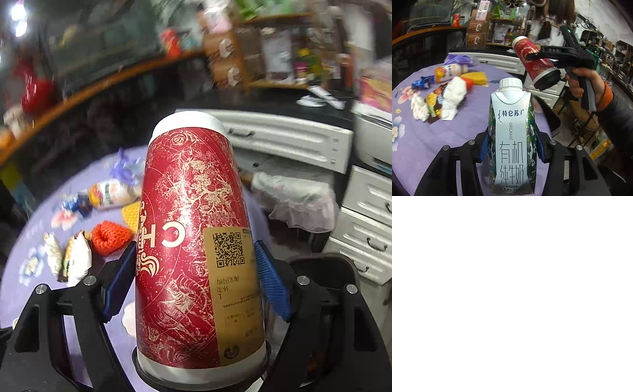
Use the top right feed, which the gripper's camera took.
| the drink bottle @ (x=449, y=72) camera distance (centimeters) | 27.4 |
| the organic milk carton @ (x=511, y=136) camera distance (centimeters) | 7.2 |
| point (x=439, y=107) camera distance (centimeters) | 18.3 |
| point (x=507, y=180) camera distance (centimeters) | 5.7 |
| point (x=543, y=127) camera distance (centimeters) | 22.3 |
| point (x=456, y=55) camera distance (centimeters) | 29.7 |
